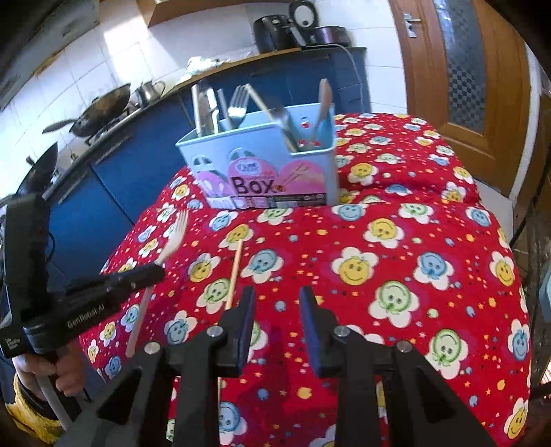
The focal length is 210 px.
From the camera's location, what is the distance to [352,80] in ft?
3.24

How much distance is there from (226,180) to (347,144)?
212mm

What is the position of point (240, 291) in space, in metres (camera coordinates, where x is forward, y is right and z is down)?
(0.191, -0.033, 0.049)

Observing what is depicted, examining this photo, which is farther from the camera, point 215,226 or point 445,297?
point 215,226

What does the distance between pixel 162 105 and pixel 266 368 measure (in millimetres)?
767

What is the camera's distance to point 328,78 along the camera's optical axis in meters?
0.88

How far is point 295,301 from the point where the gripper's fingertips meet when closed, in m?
0.04

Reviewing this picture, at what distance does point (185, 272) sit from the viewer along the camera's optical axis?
231 millimetres

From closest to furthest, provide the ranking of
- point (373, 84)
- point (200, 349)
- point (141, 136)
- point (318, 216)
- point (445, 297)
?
point (200, 349) < point (445, 297) < point (318, 216) < point (141, 136) < point (373, 84)

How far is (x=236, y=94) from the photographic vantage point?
226 millimetres

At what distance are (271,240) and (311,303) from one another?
12.5cm

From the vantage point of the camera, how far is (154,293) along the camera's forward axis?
0.22 m

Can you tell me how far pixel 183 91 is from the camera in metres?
0.54

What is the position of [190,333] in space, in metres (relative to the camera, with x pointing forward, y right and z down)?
(0.174, -0.081, 0.090)

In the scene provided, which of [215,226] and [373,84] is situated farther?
[373,84]

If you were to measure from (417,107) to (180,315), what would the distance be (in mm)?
1542

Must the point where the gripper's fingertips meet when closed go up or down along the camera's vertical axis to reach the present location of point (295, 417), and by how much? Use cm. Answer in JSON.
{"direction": "down", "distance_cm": 8.5}

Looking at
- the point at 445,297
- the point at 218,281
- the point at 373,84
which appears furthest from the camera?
the point at 373,84

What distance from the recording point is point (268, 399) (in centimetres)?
11.9

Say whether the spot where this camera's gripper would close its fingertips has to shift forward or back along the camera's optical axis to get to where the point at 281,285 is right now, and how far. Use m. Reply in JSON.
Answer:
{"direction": "forward", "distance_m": 0.053}

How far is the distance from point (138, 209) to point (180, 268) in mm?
577

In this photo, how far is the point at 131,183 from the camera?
0.59 metres

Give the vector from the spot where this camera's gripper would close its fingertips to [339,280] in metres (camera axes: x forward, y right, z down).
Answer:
(0.040, 0.052, -0.002)

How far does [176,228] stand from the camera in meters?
0.21

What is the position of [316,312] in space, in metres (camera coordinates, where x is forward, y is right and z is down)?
(0.096, 0.020, 0.035)

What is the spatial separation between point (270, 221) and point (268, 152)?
80mm
